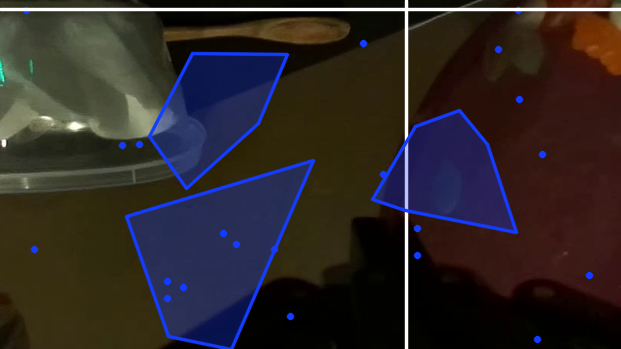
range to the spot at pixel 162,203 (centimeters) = 69
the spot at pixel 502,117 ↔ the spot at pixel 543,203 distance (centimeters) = 4
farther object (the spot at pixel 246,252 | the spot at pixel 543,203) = spot at pixel 246,252
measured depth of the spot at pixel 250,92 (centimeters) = 64
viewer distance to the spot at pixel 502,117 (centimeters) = 18
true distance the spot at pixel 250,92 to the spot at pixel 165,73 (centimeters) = 34
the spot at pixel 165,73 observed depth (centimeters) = 31
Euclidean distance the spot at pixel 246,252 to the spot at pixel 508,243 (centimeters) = 48
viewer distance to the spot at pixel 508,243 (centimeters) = 19
